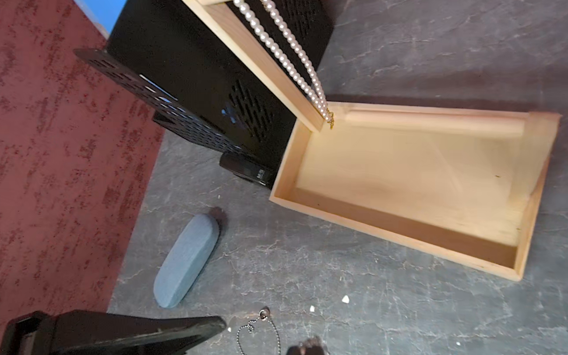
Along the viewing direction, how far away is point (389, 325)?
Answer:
0.318 m
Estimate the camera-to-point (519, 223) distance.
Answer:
0.279 m
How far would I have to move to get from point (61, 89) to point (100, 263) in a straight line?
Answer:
0.345 m
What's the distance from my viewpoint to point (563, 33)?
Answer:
0.315 m
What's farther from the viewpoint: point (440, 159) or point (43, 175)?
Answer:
point (43, 175)
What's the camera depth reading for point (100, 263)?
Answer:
0.680 m
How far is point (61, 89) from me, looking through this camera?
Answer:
0.613 m
